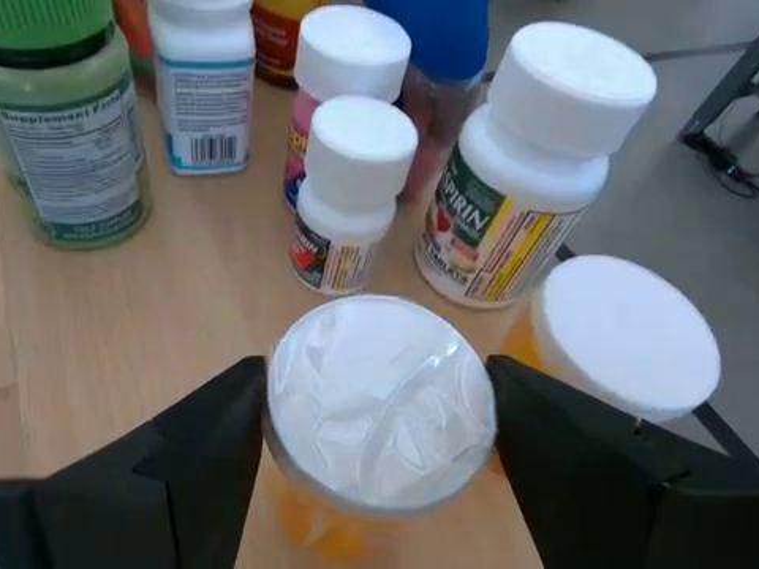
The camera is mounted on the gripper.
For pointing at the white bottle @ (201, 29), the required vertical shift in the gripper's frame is up.
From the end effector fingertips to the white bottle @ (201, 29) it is 138 mm.
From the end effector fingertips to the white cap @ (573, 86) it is 93 mm.
